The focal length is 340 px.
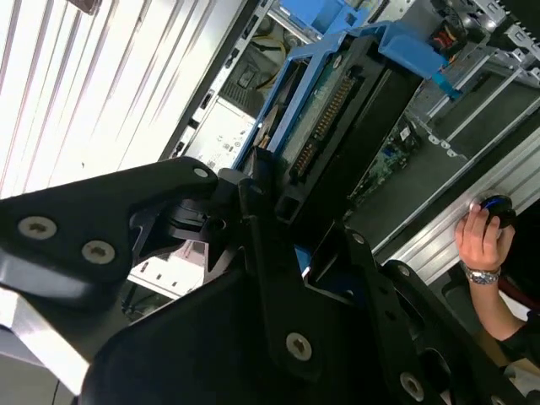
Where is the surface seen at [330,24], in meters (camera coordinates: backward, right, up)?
(-0.346, 0.065, 0.184)

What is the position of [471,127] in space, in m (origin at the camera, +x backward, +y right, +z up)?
(-0.464, 0.284, 0.102)

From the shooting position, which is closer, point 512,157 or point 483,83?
point 483,83

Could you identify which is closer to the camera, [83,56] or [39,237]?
[39,237]

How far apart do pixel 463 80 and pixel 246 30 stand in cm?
26.2

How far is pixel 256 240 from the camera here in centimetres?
8.7

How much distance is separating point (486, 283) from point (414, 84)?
0.765 meters

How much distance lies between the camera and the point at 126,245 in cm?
7.2

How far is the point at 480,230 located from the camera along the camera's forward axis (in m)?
0.625

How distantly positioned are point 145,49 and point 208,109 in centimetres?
21.2

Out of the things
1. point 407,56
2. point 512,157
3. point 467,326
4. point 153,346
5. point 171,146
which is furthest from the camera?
point 467,326

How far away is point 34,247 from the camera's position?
2.42 inches

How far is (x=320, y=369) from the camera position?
0.205 feet

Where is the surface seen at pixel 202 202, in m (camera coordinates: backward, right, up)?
(-0.111, -0.022, -0.001)

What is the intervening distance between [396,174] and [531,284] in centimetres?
69.8

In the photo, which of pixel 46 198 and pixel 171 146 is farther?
pixel 171 146

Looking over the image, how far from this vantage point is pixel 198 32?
50.8 centimetres

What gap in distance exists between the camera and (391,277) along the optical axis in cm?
11.7

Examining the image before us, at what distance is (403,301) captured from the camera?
0.112 metres

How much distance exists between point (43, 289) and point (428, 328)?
0.103m

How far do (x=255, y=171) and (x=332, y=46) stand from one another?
0.061 metres

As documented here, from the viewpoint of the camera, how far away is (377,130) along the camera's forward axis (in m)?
0.113

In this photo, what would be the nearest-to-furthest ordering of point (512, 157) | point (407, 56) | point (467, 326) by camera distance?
point (407, 56)
point (512, 157)
point (467, 326)
